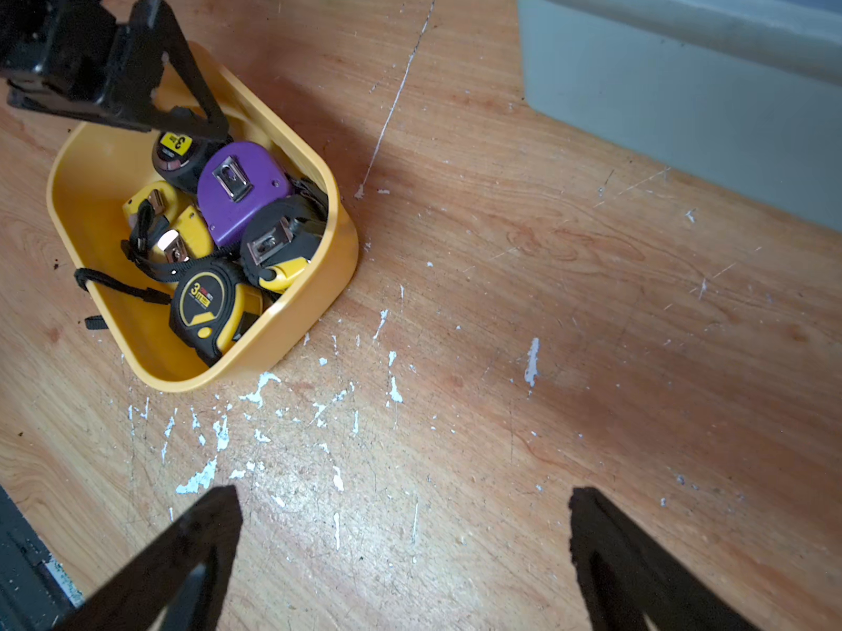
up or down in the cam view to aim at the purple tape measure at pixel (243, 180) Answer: up
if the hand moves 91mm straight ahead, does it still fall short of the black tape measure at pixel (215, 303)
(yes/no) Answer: Yes.
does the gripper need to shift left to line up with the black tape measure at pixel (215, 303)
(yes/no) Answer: Yes.
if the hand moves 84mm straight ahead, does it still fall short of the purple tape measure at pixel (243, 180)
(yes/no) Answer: Yes.
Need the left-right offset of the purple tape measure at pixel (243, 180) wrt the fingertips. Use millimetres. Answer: left 122
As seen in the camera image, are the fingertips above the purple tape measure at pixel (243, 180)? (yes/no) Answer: No.
